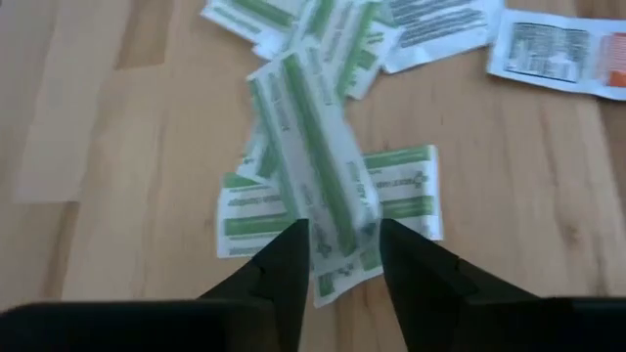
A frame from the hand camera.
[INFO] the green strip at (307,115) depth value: 13 cm
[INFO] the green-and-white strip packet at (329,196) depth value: 12 cm
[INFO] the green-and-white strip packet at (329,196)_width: 3 cm
